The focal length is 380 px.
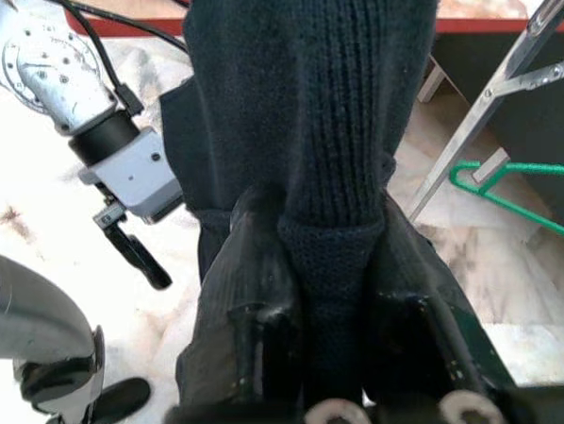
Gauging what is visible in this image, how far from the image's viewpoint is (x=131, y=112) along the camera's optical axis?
0.932ft

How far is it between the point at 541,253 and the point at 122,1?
1281 mm

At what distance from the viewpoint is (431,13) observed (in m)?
0.065

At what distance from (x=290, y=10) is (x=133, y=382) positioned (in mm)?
833

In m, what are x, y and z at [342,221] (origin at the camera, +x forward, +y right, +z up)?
(0.060, 0.010, -0.001)

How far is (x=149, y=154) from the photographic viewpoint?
0.879 feet

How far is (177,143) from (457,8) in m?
0.470

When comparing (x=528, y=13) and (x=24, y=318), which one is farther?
(x=528, y=13)

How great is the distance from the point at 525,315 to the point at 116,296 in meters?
1.056

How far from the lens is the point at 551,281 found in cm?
109.4

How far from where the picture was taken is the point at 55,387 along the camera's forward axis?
417mm

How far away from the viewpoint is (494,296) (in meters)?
1.037

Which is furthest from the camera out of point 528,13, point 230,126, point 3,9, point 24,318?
point 528,13

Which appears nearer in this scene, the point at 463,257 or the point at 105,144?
the point at 105,144

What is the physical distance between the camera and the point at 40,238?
89.3cm

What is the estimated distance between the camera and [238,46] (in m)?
0.077

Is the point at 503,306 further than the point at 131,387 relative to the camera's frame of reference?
Yes

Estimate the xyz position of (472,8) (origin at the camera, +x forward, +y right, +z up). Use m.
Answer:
(0.469, 0.243, 0.259)

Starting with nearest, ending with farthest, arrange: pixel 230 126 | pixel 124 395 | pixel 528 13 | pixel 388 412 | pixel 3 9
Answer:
pixel 388 412 → pixel 230 126 → pixel 3 9 → pixel 528 13 → pixel 124 395

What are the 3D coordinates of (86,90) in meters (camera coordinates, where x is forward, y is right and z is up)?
(0.268, -0.140, 0.087)

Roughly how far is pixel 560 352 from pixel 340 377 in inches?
47.82

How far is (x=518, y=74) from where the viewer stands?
17.61 inches
